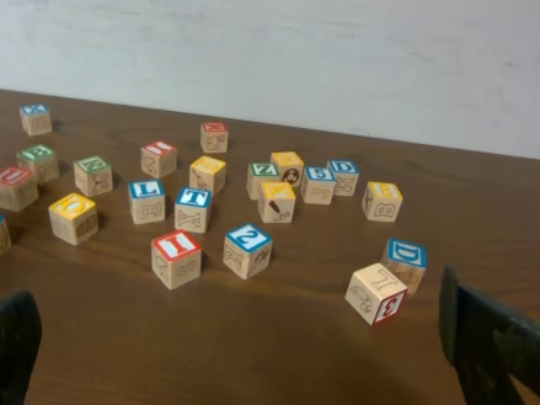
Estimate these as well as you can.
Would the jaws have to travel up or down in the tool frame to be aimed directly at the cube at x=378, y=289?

Down

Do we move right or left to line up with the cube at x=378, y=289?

Right

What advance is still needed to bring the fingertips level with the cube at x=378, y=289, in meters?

0.166 meters

